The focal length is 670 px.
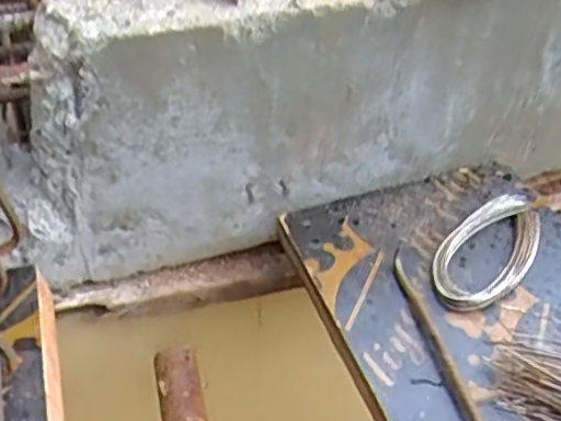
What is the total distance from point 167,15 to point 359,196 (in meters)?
0.306

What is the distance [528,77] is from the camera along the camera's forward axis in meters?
0.791

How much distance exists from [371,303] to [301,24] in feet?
0.929

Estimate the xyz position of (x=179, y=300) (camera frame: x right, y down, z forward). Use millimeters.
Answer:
(-119, 107, 802)

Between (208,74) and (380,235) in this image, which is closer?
(208,74)

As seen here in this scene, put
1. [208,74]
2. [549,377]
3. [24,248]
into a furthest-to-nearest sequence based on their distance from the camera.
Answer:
[24,248] → [208,74] → [549,377]

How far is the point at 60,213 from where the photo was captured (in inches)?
28.02

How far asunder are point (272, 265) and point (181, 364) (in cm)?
16.7

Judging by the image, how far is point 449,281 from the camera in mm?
680

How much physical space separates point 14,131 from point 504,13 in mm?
590

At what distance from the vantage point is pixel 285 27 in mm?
645

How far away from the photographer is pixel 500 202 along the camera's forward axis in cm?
75.5

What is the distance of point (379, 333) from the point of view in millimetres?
649

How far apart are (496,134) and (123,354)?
3.536 feet

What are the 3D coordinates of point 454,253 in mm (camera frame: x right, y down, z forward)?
(189, 47, 725)

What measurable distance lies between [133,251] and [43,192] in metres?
0.116

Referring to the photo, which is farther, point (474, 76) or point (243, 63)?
point (474, 76)

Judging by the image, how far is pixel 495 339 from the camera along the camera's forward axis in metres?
0.639

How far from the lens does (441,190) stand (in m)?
0.803

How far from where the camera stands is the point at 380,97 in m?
0.733

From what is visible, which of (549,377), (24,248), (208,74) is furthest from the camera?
(24,248)

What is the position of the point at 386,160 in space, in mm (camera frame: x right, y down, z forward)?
(126, -59, 799)
